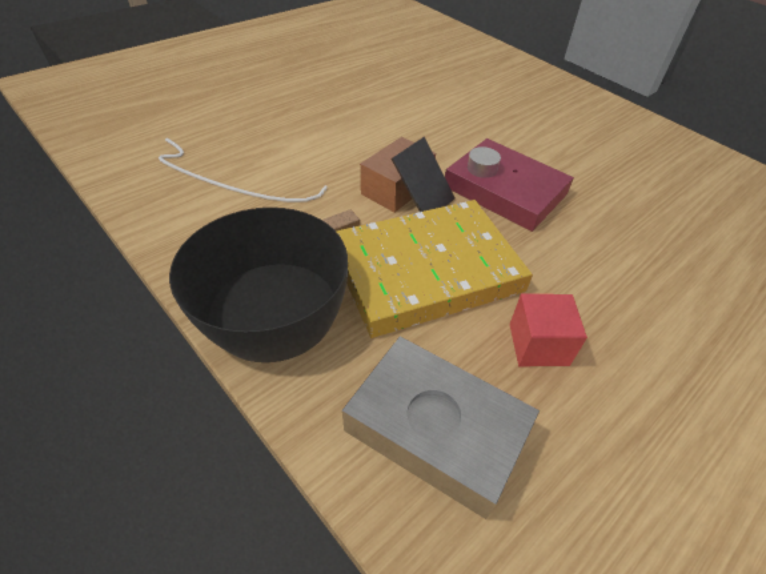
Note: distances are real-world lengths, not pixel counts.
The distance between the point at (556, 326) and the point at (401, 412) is 143 millimeters.
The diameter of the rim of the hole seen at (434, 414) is 38 millimeters.
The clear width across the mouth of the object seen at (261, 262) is 134 millimeters.
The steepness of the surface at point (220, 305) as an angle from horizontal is 1°.
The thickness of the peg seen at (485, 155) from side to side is 35 millimeters.
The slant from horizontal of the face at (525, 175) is 0°.
